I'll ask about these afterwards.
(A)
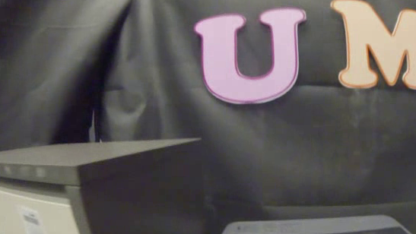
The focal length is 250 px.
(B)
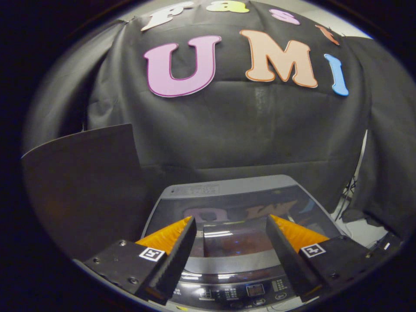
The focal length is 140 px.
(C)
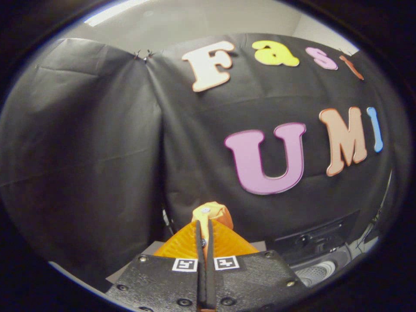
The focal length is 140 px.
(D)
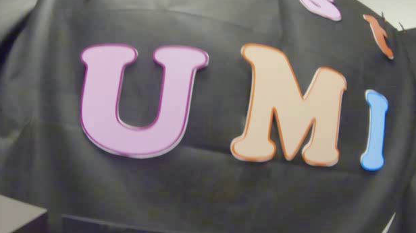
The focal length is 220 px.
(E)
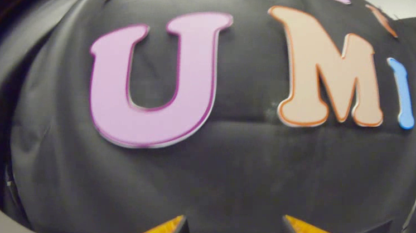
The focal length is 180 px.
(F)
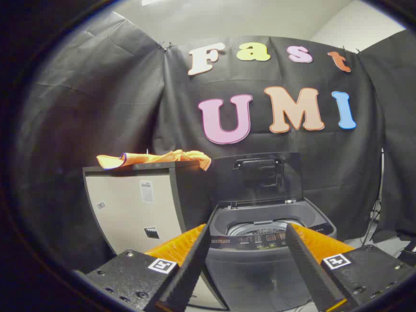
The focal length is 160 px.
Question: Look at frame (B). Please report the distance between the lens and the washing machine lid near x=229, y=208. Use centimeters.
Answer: 28.3 cm or so.

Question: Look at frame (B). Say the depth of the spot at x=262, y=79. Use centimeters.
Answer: It's about 39.4 cm away.

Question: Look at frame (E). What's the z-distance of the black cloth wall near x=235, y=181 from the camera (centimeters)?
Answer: It's 29.4 cm away.

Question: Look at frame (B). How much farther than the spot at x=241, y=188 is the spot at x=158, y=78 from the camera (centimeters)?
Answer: 10.8 cm more distance.

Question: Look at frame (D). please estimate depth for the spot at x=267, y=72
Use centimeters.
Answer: It's roughly 49.3 cm from the lens.

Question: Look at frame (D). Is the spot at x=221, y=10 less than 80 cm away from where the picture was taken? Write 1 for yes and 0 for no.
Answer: 1

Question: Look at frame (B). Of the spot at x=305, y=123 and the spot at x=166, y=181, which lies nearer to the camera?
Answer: The spot at x=305, y=123 sits closer.

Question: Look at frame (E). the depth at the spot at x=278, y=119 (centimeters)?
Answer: The spot at x=278, y=119 sits about 30.1 cm away.

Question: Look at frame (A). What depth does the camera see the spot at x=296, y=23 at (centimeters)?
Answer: 59.6 cm.

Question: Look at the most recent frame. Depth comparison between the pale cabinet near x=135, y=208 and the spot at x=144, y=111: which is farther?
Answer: Looks like the spot at x=144, y=111.

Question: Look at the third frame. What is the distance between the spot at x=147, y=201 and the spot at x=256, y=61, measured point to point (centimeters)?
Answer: Roughly 78.7 cm.

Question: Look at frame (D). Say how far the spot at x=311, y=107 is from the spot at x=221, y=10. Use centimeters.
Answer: Close to 35.7 cm.

